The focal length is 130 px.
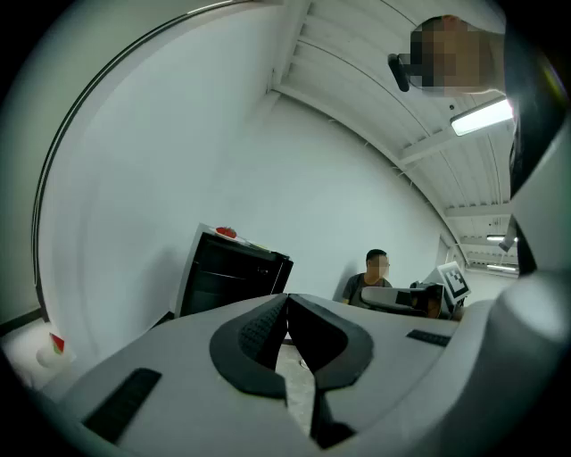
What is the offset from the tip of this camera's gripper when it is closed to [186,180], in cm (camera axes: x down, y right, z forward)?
(-37.4, -68.8, 65.0)

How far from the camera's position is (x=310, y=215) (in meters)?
1.34

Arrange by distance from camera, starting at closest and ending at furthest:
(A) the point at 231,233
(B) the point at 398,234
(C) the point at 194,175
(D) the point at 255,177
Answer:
(A) the point at 231,233
(C) the point at 194,175
(D) the point at 255,177
(B) the point at 398,234

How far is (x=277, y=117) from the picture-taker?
128.2 centimetres

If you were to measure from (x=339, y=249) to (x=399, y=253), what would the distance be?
3.721 feet

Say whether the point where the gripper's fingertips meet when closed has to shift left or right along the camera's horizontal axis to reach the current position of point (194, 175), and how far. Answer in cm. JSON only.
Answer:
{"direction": "left", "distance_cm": 67.6}

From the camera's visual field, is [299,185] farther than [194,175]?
Yes

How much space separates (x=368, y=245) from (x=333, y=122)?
166.4cm

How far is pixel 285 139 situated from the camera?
4.263 feet

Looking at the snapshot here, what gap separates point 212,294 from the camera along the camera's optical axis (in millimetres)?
703

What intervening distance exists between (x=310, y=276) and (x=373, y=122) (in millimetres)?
2092

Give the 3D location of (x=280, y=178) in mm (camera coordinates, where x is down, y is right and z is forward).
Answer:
(-484, -59, 1277)

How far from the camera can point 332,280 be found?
1.40m

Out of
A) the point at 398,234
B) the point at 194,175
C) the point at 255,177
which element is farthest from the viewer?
the point at 398,234

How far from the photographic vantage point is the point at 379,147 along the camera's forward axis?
1494mm

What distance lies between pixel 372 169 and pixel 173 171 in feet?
6.97

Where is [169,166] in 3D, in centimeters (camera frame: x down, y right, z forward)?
(-33.1, -63.0, 54.8)

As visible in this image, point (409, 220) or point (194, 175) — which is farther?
point (409, 220)

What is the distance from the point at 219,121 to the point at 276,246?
1142 mm

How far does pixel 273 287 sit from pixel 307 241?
2.535 ft

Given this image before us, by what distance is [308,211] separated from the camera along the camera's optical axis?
4.388ft

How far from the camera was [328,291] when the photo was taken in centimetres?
139.2

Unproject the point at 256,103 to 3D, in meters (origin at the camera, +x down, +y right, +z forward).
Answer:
(-1.413, -0.342, 1.190)

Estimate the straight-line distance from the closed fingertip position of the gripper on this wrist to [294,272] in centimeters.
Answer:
125.6

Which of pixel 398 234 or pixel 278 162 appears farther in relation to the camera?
pixel 398 234

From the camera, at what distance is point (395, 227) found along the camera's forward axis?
5.397 feet

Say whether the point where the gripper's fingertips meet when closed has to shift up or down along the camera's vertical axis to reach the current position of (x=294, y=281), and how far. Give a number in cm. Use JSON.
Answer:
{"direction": "down", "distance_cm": 48.8}
